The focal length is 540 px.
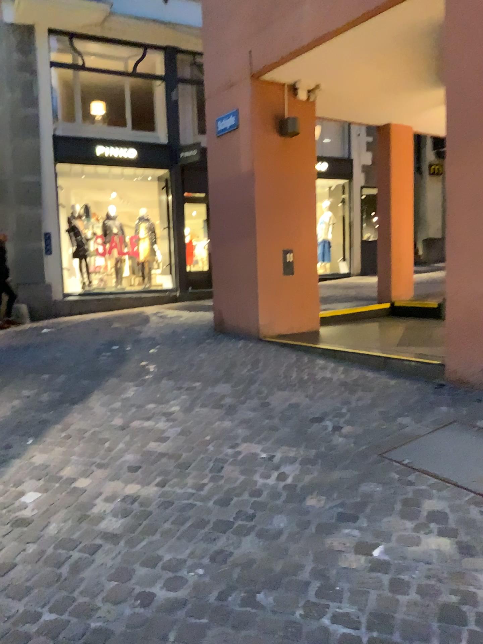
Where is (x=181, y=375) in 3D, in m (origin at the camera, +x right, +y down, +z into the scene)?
(-0.53, 0.53, 4.75)

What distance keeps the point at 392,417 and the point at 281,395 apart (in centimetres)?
90

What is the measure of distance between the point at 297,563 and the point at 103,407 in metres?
2.35

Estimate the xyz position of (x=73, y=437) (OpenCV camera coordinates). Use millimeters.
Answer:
(-1086, 797, 3477)

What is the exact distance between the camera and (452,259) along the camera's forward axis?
3.78 metres

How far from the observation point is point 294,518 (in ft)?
7.79

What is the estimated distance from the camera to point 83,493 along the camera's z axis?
274 centimetres

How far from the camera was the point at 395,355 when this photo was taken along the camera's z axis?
4457mm

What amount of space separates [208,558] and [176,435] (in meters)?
1.33

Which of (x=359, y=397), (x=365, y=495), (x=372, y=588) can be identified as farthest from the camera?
(x=359, y=397)

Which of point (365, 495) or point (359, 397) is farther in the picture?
point (359, 397)

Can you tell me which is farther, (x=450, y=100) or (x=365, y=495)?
(x=450, y=100)

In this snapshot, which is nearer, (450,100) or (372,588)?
(372,588)

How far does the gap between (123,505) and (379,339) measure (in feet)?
9.80

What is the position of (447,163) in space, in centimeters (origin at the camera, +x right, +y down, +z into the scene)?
(152, -111, 392)

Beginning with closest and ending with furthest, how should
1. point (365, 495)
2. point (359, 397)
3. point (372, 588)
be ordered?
point (372, 588) < point (365, 495) < point (359, 397)

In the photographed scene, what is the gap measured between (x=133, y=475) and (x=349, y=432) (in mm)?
1300

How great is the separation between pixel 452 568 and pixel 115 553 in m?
1.31

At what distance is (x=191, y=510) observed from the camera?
8.20 ft

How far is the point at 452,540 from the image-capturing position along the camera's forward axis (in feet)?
6.93

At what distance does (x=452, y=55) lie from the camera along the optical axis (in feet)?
12.7

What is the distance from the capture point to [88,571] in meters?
2.11

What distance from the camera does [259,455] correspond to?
3037 mm
